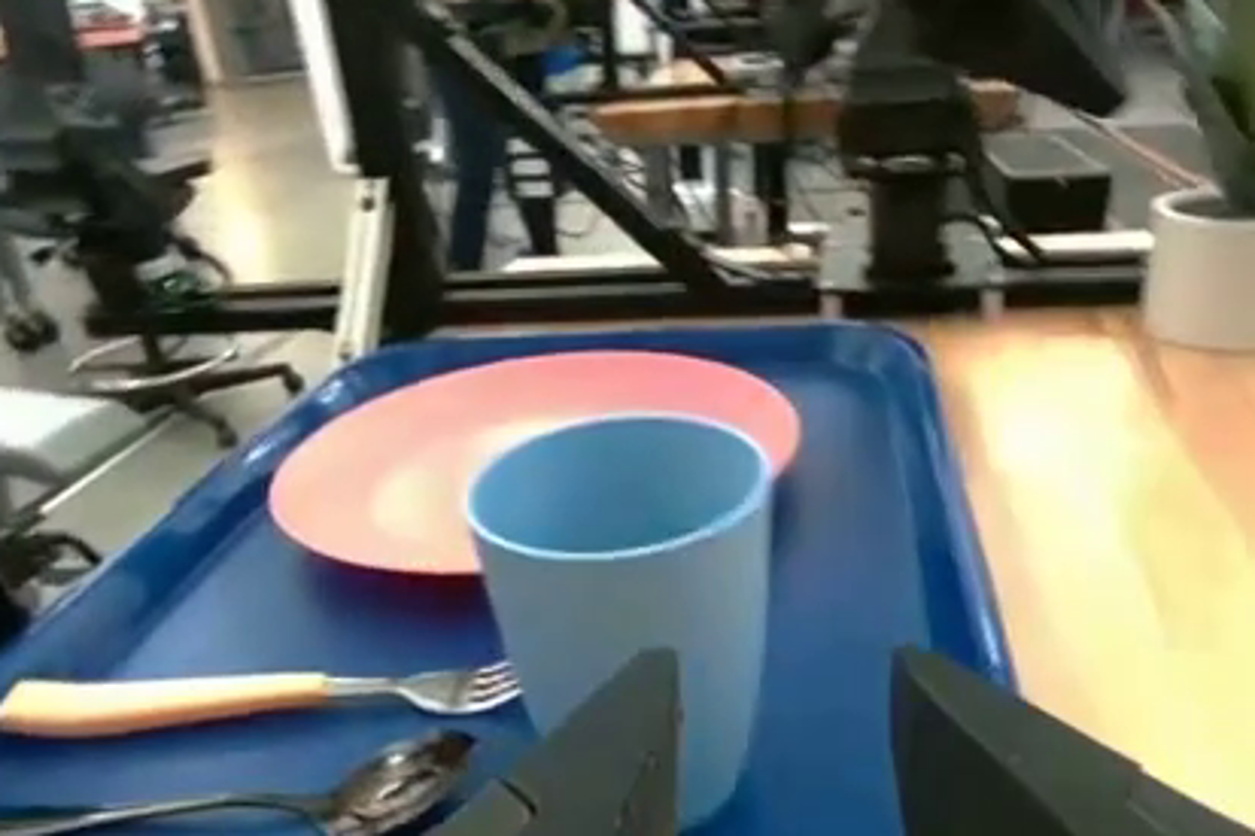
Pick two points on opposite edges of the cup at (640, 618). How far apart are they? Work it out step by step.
True size ≈ 7.0 cm
Endpoints: (496, 614), (763, 622)
Size in the image = √((763 - 496)² + (622 - 614)²) = 267 px
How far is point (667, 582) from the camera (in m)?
0.23
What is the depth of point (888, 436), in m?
0.51
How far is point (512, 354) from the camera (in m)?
0.65
